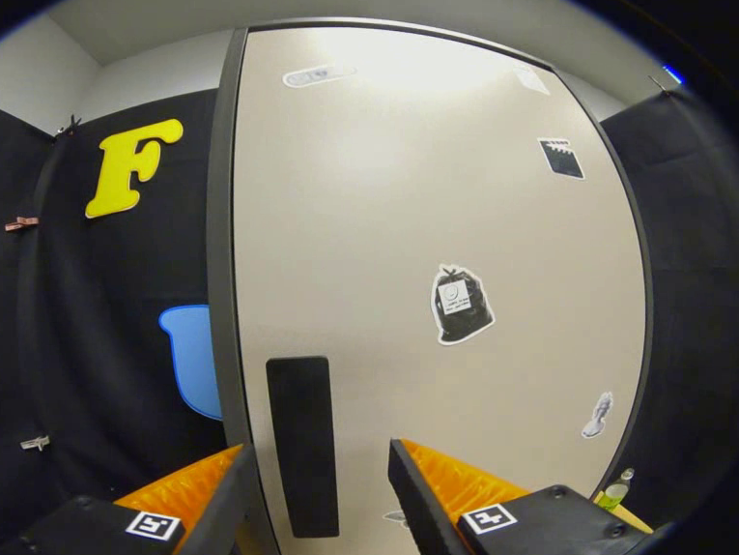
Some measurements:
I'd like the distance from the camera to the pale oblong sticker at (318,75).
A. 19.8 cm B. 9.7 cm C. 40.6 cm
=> A. 19.8 cm
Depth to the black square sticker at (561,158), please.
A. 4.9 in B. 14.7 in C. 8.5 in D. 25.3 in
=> C. 8.5 in
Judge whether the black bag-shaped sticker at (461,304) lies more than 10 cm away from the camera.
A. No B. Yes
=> B. Yes
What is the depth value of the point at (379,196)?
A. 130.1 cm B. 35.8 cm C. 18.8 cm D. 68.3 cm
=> C. 18.8 cm
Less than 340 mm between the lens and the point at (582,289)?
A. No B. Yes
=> B. Yes
